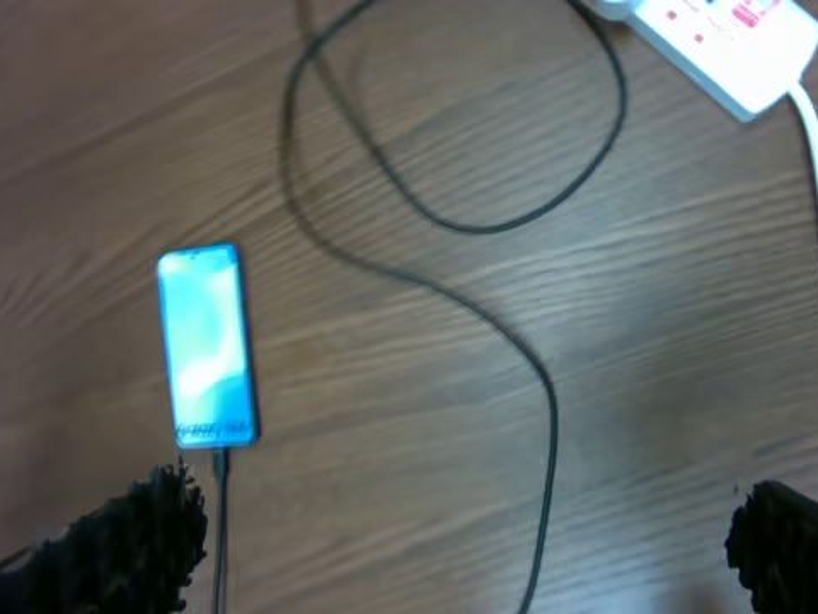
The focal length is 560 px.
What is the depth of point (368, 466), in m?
0.416
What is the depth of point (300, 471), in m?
0.430
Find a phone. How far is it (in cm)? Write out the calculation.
Position in the image: (210, 382)
Endpoints: (196, 248), (218, 447)
Span in the image = √((218 - 196)² + (447 - 248)²) = 200 px
Physical span ≈ 15.8 cm
Distance = focal length × physical span / span in the image = 560 × 15.8 / 200 = 44.2 cm
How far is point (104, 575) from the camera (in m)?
0.070
